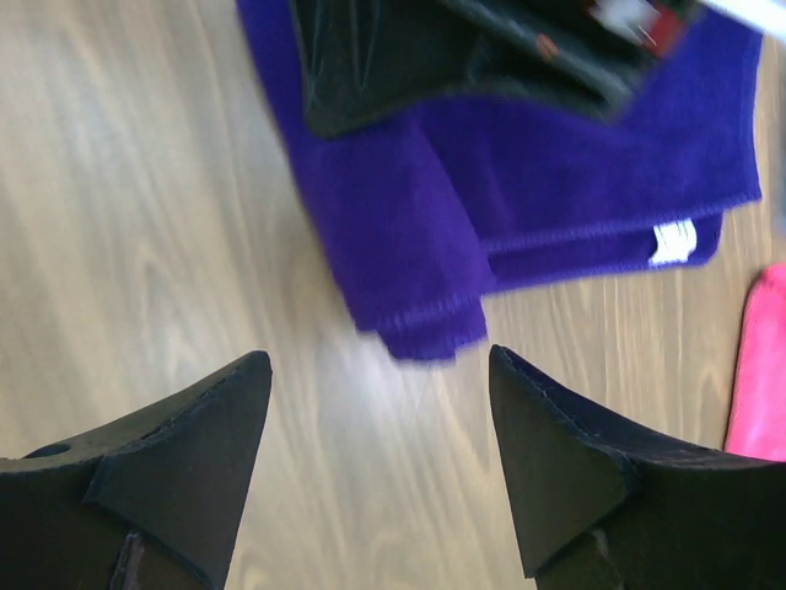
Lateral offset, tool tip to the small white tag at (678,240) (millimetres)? right 157
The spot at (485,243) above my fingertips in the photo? yes
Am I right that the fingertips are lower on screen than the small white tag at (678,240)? yes
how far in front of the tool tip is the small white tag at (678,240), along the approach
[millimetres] 107
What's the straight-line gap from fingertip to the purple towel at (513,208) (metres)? 0.125
